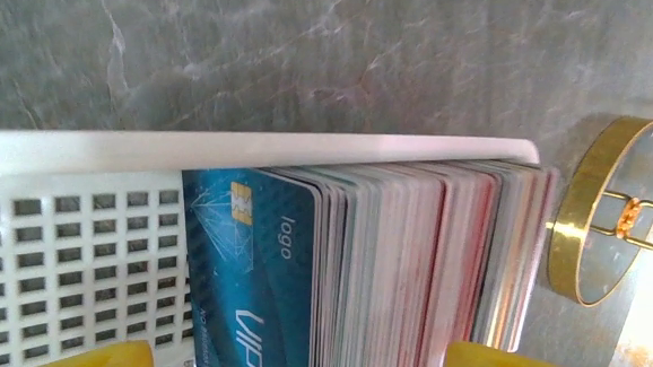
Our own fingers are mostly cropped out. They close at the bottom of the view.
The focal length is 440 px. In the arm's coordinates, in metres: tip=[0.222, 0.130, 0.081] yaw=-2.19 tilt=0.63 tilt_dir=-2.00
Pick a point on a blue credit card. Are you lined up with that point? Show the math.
Blue credit card: pixel (250, 217)
Going straight down, the gripper lands at: (186, 253)
Offset right in the picture ≈ 0.009 m
Offset up in the picture ≈ 0.019 m
Picture right, in the arm's axes = (cos(yaw), sin(yaw)) = (cos(-2.19), sin(-2.19)) = (-0.580, -0.814)
Picture up, in the arm's axes = (-sin(yaw), cos(yaw)) = (0.814, -0.580)
Move = offset right × picture right + offset up × picture up = 0.009 × (-0.580, -0.814) + 0.019 × (0.814, -0.580) = (0.010, -0.018) m
Goal = tip + move = (0.222, 0.130) + (0.010, -0.018) = (0.232, 0.112) m
Distance to move = √(0.010² + (-0.018)²) = 0.021 m
Lined up (within 0.02 m)? 0.021 ≥ 0.02, so no
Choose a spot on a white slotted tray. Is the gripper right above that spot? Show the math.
White slotted tray: pixel (59, 230)
Going straight down, the gripper lands at: (186, 253)
Offset right in the picture ≈ -0.033 m
Offset up in the picture ≈ 0.014 m
Picture right, in the arm's axes = (cos(yaw), sin(yaw)) = (cos(-2.19), sin(-2.19)) = (-0.580, -0.814)
Picture up, in the arm's axes = (-sin(yaw), cos(yaw)) = (0.814, -0.580)
Move = offset right × picture right + offset up × picture up = -0.033 × (-0.580, -0.814) + 0.014 × (0.814, -0.580) = (0.031, 0.019) m
Goal = tip + move = (0.222, 0.130) + (0.031, 0.019) = (0.253, 0.149) m
Distance to move = √(0.031² + 0.019²) = 0.036 m
Lined up (within 0.02 m)? 0.036 ≥ 0.02, so no
